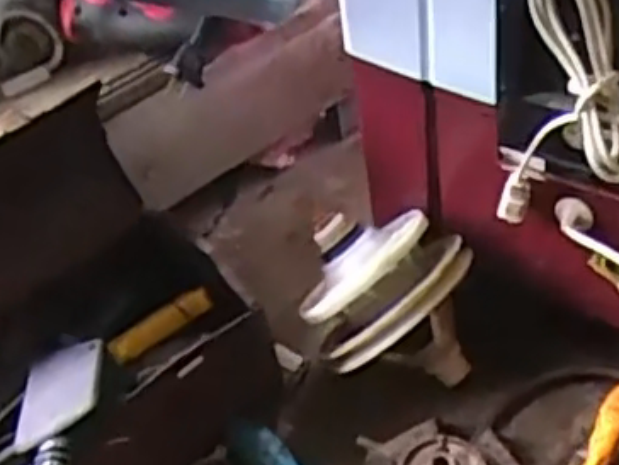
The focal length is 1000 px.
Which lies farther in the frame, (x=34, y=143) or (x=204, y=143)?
(x=204, y=143)

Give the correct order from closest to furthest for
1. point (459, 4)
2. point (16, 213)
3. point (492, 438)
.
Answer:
point (459, 4) < point (492, 438) < point (16, 213)

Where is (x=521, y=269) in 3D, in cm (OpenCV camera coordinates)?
(17.3, 3.1, 81.3)

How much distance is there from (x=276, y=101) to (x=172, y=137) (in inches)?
5.01

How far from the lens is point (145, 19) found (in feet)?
2.720

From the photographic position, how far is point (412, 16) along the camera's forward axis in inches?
27.16

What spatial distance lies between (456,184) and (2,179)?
0.370 meters

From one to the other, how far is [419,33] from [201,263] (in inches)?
9.33

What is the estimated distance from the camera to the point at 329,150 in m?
1.015

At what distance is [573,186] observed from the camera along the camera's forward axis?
0.704 m

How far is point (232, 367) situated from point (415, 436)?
16.1 centimetres

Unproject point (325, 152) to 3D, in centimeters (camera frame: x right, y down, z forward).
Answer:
(1.7, -8.1, 101.5)

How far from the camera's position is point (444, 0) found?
0.662 m

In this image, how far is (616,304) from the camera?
75.8 centimetres

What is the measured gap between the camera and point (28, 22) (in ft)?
2.823

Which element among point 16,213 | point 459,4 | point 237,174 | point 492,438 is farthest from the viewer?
point 237,174

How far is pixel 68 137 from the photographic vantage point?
0.801 meters

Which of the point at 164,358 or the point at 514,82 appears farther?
the point at 164,358

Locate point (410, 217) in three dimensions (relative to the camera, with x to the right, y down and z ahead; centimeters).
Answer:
(8.1, -1.2, 80.2)

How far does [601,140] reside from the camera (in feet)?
1.949

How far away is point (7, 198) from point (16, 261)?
0.222 feet

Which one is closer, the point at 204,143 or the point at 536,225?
the point at 536,225

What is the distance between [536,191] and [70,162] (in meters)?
0.373
